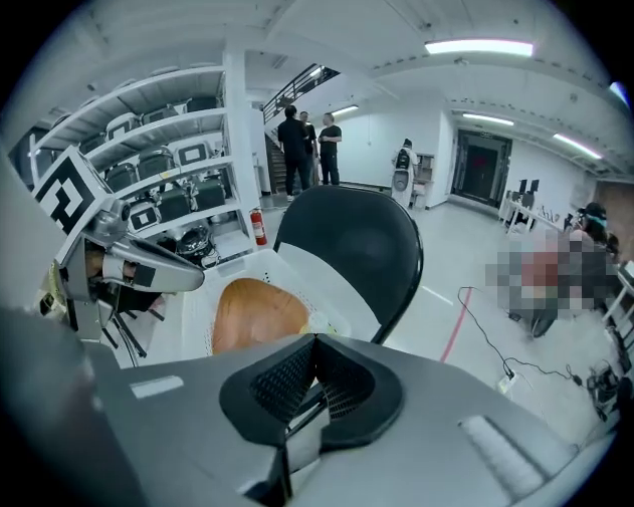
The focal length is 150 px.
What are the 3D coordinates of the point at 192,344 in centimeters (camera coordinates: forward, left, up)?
(19.6, 21.9, -15.8)

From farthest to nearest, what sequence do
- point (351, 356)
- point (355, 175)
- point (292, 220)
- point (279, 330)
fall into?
point (355, 175) → point (292, 220) → point (279, 330) → point (351, 356)

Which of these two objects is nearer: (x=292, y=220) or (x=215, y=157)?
(x=292, y=220)

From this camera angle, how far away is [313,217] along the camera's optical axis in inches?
15.34

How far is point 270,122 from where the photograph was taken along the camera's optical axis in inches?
201.32

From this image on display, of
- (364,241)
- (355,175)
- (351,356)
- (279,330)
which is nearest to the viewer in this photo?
(351,356)

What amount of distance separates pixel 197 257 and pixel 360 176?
4.68m

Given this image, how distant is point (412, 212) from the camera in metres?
2.94

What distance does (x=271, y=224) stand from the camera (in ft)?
7.14

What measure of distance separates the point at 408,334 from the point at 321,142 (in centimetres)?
319.5

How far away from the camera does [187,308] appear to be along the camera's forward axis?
25.6 centimetres

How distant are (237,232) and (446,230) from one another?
3195 mm

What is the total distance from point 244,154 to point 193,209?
0.80m

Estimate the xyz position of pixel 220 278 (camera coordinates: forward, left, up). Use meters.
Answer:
(0.379, 0.268, -0.068)

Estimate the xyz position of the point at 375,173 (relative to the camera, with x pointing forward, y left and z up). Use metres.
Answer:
(3.926, -1.654, 2.300)

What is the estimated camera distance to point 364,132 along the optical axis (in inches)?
143.86

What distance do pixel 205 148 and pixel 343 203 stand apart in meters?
1.41

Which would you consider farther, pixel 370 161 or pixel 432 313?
pixel 370 161

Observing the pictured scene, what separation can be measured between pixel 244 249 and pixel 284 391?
5.140 ft

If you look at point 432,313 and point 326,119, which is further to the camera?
point 326,119

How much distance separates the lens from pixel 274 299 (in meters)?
0.40

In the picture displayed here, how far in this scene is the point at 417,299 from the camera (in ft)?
3.28

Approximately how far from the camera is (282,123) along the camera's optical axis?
79.73 inches
